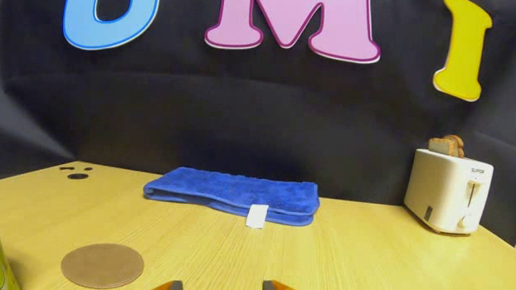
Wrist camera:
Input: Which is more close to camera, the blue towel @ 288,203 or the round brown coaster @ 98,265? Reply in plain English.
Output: The round brown coaster is in front.
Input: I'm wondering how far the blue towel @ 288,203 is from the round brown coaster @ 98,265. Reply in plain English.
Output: Straight line: 371 mm.
